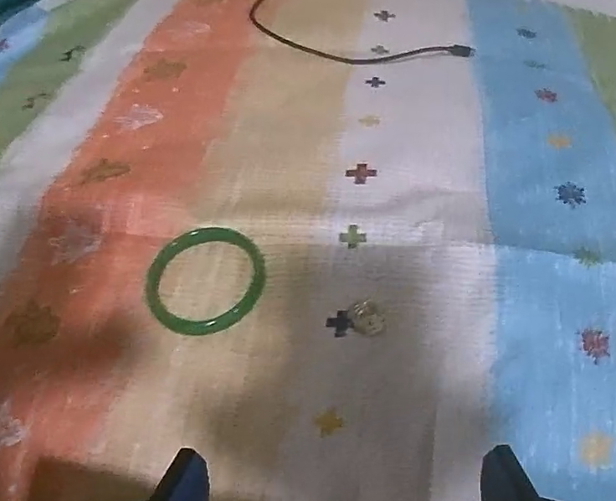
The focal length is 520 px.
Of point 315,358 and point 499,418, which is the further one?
point 315,358

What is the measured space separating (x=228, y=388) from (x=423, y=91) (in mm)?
275

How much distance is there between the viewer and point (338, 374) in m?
0.257

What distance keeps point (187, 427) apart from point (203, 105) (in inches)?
10.34

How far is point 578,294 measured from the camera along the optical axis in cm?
26.7

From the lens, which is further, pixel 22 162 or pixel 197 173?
pixel 22 162

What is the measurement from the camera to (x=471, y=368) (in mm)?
249

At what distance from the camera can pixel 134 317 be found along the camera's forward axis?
0.947 ft

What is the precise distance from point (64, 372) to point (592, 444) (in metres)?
0.291

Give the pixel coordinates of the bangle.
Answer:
(205, 279)

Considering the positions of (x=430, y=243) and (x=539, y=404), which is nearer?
(x=539, y=404)

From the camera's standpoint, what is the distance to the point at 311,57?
434 mm

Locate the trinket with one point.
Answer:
[365, 317]

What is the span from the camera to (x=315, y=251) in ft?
0.998

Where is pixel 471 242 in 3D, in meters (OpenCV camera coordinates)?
(0.097, -0.006, 0.296)

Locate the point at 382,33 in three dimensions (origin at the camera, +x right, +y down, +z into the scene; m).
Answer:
(0.065, -0.206, 0.453)

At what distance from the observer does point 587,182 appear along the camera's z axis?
0.324m

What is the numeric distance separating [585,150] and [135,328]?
0.336 meters

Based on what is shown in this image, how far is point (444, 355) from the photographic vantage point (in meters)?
0.255
